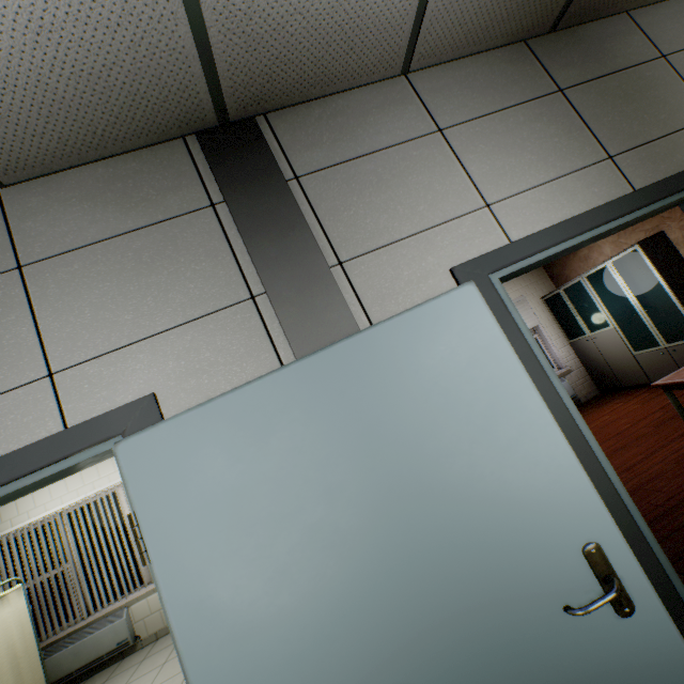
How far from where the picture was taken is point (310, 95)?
1713mm

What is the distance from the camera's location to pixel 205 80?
1.43 m

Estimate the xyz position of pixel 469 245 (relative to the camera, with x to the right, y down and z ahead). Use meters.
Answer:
(0.61, -0.46, 1.63)

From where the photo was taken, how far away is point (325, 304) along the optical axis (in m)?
1.46

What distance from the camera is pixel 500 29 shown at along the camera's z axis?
1.85 m

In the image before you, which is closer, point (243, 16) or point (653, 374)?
point (243, 16)

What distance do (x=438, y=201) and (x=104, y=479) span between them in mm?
6649

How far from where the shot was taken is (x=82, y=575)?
525 centimetres

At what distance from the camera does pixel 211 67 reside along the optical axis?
1410 mm

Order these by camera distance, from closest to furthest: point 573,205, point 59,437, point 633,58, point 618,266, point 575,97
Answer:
point 59,437
point 573,205
point 575,97
point 633,58
point 618,266

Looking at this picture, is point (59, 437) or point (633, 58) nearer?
point (59, 437)

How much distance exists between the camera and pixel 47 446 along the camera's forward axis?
4.03ft

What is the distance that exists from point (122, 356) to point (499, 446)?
1.46 meters

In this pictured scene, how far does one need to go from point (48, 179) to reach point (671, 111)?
10.9ft

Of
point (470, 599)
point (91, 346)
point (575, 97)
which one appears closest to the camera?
point (470, 599)

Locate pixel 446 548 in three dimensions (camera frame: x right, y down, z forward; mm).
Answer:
(343, 681, 1126)

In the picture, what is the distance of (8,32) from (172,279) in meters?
0.85

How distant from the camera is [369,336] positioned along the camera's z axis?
1.28 m

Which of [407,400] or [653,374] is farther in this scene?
[653,374]

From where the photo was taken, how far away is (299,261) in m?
1.50

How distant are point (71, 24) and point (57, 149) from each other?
19.7 inches

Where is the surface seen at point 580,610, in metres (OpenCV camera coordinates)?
(0.72, 0.81, 1.03)

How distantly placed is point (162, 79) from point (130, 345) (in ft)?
3.50
